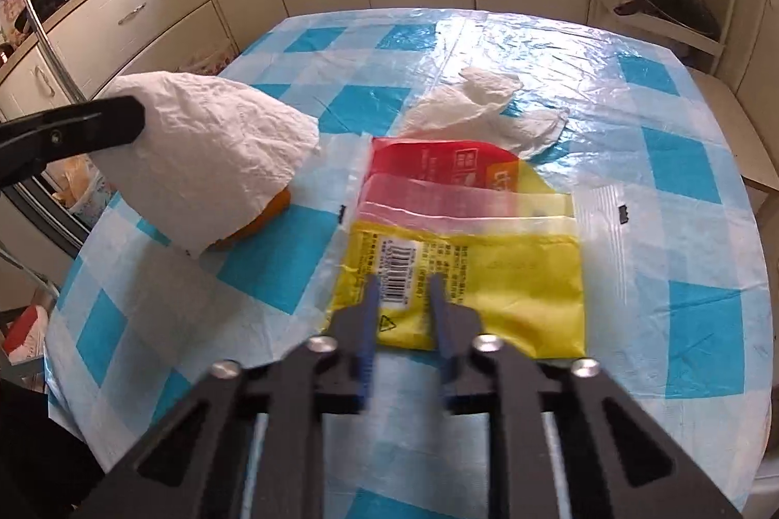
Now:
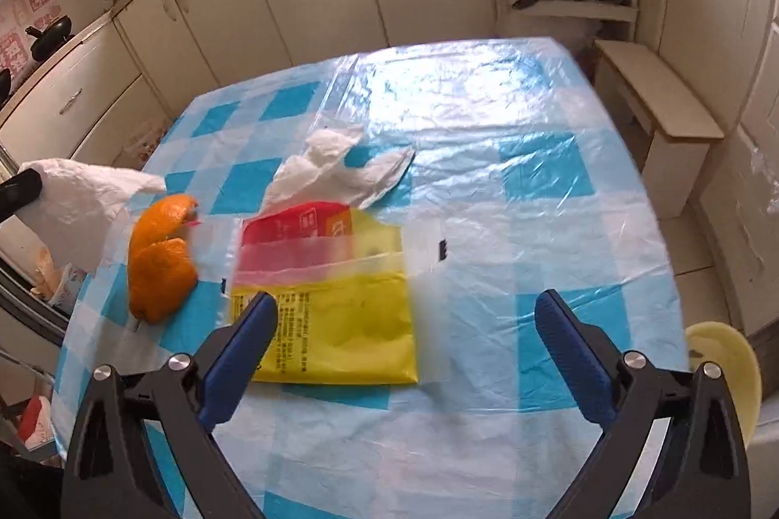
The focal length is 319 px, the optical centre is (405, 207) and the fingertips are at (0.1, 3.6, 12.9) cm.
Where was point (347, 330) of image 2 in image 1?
[511, 293]
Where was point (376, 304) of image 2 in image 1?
[547, 267]
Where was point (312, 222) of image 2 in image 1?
[470, 162]
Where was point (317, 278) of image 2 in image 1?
[480, 231]
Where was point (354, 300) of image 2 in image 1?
[523, 260]
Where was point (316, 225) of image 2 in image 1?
[476, 167]
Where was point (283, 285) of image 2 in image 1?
[437, 233]
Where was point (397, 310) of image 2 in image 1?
[570, 276]
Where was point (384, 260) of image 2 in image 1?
[557, 222]
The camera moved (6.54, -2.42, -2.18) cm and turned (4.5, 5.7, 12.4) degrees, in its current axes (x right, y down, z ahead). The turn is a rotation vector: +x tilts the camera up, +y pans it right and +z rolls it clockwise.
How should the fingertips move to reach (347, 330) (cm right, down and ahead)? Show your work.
In image 1: (511, 293)
Lens distortion: too large to triangulate
Depth ≈ 13.7 cm
Right of the camera ≈ -2.7 cm
Down from the camera ≈ 5.7 cm
From the fingertips = (right, down, depth) − fingertips = (-2.7, 5.7, 13.7) − (0.1, 3.6, 12.9) = (-2.8, 2.1, 0.8) cm
Between the fingers? no
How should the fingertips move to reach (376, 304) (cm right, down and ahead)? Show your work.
In image 1: (547, 267)
Lens distortion: too large to triangulate
Depth ≈ 14.3 cm
Right of the camera ≈ -1.4 cm
Down from the camera ≈ 4.5 cm
From the fingertips = (right, down, depth) − fingertips = (-1.4, 4.5, 14.3) − (0.1, 3.6, 12.9) = (-1.5, 0.9, 1.4) cm
Between the fingers? maybe
